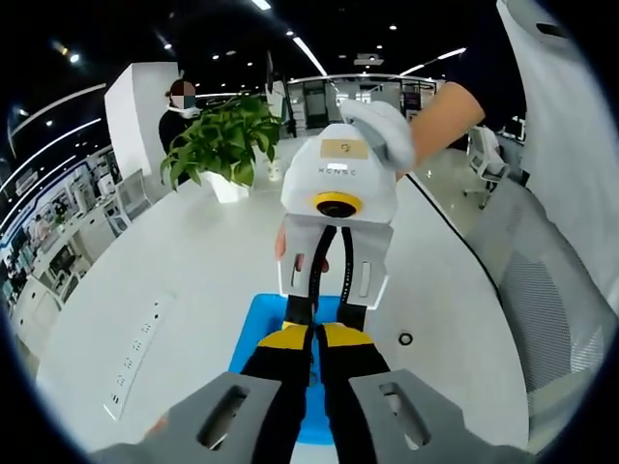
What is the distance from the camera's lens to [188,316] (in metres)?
0.274

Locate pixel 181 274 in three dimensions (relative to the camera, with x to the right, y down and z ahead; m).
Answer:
(-0.281, 0.088, 0.363)

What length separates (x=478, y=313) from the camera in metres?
0.209

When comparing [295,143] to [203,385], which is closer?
[203,385]

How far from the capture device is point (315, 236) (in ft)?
0.524

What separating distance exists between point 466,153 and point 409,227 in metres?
5.410

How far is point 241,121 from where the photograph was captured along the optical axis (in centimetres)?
45.0

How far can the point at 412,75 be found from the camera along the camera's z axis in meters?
3.927

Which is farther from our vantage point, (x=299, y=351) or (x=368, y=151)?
(x=368, y=151)

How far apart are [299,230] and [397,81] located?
6.240m

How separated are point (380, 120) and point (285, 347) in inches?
5.07

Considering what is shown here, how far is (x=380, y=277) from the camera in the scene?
5.75 inches

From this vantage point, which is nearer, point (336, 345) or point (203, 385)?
point (336, 345)

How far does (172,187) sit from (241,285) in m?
0.354

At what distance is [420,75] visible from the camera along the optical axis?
3859 mm

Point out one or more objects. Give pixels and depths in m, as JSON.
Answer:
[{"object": "potted plant", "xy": [218, 140], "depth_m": 0.453}]

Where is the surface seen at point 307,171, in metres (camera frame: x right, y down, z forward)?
(-0.003, -0.031, 0.101)

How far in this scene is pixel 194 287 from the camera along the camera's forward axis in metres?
0.329
